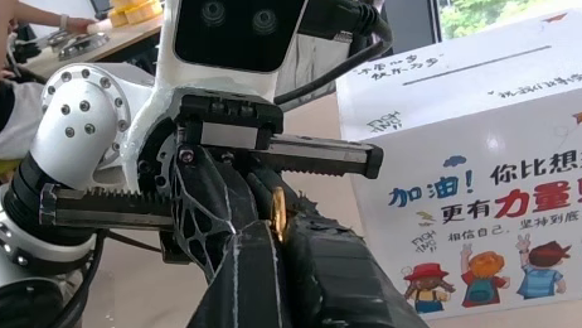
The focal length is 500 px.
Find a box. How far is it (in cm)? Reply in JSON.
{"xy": [500, 206], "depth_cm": 28.1}
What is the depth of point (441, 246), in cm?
30.3
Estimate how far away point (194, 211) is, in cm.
12.8
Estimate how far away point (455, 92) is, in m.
0.283
